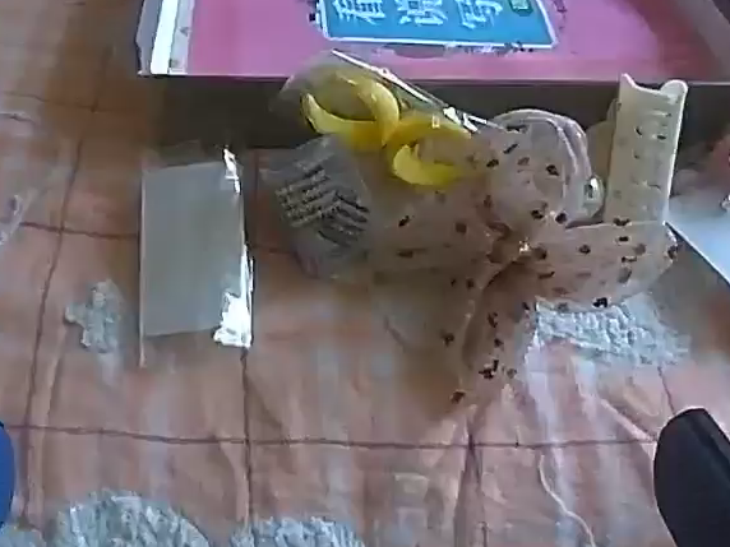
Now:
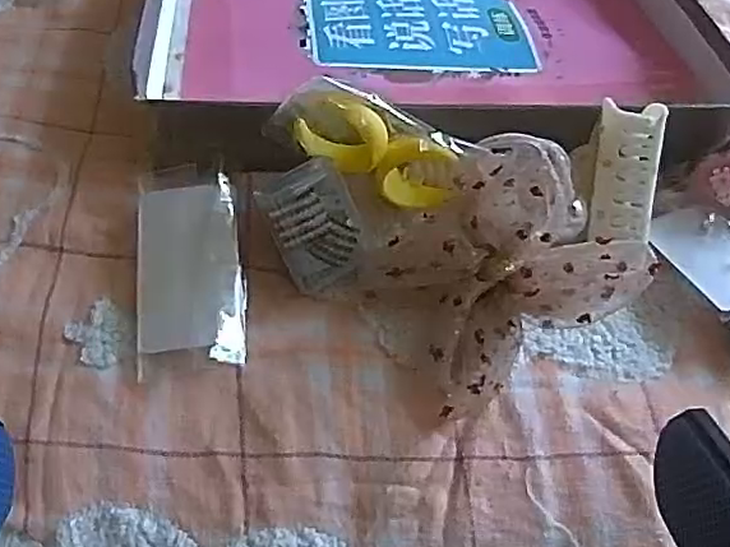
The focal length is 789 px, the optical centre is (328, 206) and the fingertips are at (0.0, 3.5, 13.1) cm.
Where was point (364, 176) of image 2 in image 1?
[374, 154]
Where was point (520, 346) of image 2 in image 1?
[534, 330]
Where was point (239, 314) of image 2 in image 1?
[245, 295]
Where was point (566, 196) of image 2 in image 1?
[582, 175]
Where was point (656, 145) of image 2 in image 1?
[675, 124]
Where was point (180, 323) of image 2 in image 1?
[184, 305]
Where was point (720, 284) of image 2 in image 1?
out of view
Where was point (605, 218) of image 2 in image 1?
[622, 198]
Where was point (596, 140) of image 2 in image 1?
[613, 118]
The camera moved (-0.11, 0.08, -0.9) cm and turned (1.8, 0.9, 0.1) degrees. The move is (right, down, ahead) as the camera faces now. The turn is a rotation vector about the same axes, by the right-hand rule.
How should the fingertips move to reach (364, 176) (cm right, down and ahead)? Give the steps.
In image 1: (374, 154)
Lens distortion: small
Without the rotation = (374, 154) rotated by (-1.8, -0.9, -0.1) degrees = (361, 179)
Parallax in x = 361 − 364 = -3 px, too small to triangulate
Depth ≈ 30.6 cm
Right of the camera = (x − centre x) × depth / focal length = (364 − 328) × 30.6 / 789 = 1.4 cm
Down from the camera = (y − centre y) × depth / focal length = (176 − 206) × 30.6 / 789 = -1.2 cm
From the fingertips = (right, down, depth) − fingertips = (1.4, -1.2, 30.6) − (0.0, 3.5, 13.1) = (1.4, -4.7, 17.5) cm
Would closing now pinch that exact spot? no
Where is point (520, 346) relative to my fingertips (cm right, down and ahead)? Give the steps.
In image 1: (534, 330)
Lens distortion: small
Without the rotation = (534, 330) rotated by (-1.8, -0.9, -0.1) degrees = (522, 355)
Parallax in y = 355 − 346 = 9 px, too small to triangulate
Depth ≈ 28.1 cm
Right of the camera ≈ 7.0 cm
Down from the camera ≈ 5.1 cm
From the fingertips = (right, down, depth) − fingertips = (7.0, 5.1, 28.1) − (0.0, 3.5, 13.1) = (7.0, 1.6, 15.0) cm
Would closing now pinch that exact spot? no
